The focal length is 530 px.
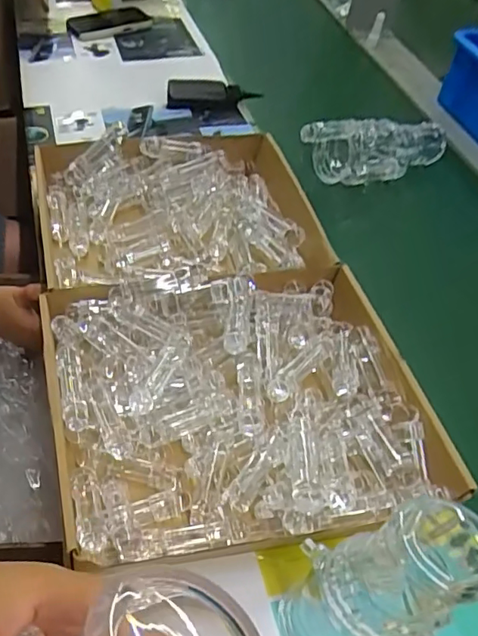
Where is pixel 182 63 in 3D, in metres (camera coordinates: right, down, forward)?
(-0.125, -0.429, 1.067)

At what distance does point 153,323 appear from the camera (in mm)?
515

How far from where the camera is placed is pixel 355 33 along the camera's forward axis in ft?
4.172

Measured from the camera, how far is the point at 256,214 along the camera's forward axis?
685 mm

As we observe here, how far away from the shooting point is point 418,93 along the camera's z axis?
4.467ft

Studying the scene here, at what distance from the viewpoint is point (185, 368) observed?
485 mm

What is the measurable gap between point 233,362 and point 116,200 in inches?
10.96

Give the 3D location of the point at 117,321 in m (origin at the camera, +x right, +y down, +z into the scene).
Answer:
(-0.122, 0.008, 0.503)

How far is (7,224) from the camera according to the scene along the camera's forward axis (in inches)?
41.84

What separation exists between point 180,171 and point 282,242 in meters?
0.163

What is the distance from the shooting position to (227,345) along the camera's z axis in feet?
1.715

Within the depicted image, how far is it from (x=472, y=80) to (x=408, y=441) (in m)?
0.704

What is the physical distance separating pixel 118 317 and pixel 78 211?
231mm

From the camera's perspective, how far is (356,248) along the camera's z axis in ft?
2.879

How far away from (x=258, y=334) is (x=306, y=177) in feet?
1.414

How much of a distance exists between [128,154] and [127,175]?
27 mm

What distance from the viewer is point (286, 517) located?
1.315 feet

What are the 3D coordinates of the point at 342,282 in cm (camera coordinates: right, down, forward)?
(9.6, -2.4, 60.9)
